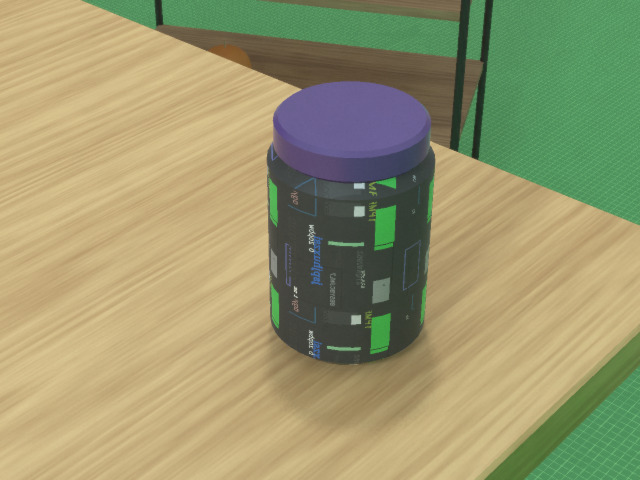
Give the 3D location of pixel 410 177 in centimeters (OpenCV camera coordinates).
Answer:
(3.7, -2.6, 48.9)

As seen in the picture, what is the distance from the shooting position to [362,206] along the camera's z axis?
48.1cm

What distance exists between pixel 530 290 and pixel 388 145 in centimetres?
14.6

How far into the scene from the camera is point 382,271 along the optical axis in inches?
19.76

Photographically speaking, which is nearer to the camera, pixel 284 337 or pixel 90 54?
pixel 284 337

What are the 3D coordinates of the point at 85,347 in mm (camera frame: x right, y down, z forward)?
(-108, 49, 544)

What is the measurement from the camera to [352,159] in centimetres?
47.2

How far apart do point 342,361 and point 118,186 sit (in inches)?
7.95

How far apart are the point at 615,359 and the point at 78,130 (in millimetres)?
351

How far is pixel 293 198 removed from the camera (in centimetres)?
49.0

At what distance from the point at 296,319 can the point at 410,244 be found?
0.062m

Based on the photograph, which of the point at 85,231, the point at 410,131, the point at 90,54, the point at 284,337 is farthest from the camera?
the point at 90,54

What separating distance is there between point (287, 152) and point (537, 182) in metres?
1.471

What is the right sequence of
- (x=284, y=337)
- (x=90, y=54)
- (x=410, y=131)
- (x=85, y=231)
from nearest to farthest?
(x=410, y=131) → (x=284, y=337) → (x=85, y=231) → (x=90, y=54)

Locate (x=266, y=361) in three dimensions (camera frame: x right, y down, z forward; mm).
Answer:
(-24, 55, 537)

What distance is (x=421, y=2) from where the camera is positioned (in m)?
1.490

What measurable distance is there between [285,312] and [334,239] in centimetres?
5.4

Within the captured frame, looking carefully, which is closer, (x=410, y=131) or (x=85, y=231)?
(x=410, y=131)

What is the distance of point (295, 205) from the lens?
19.33 inches

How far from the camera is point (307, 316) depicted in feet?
1.701

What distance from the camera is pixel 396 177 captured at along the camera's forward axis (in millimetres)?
485

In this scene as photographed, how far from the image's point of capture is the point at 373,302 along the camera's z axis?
510mm
